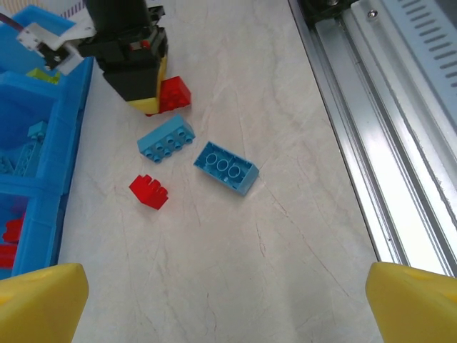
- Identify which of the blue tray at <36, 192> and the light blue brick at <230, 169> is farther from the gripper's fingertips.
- the blue tray
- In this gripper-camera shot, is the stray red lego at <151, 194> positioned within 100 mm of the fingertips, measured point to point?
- no
